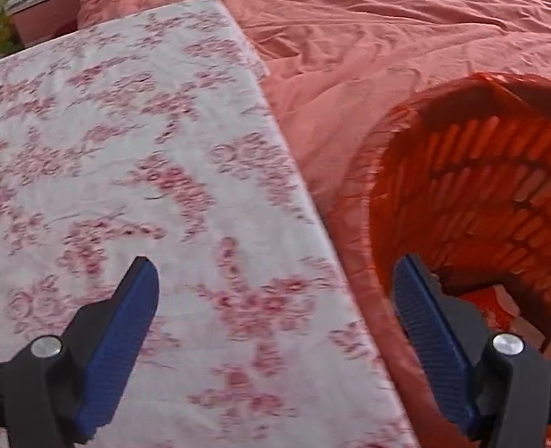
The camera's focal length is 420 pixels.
**Question:** What's the difference between how far pixel (514, 25) is and how far pixel (432, 265) is from the camera? In centimetres, please. Digits only.
**Answer:** 41.7

**Question:** For this image, determine the depth of pixel (276, 29). In centimetres, please. Digits only.
**Answer:** 87.5

**Question:** At what distance from the camera does pixel (410, 83) appear? In centimetres, please. Digits only.
**Answer:** 66.8

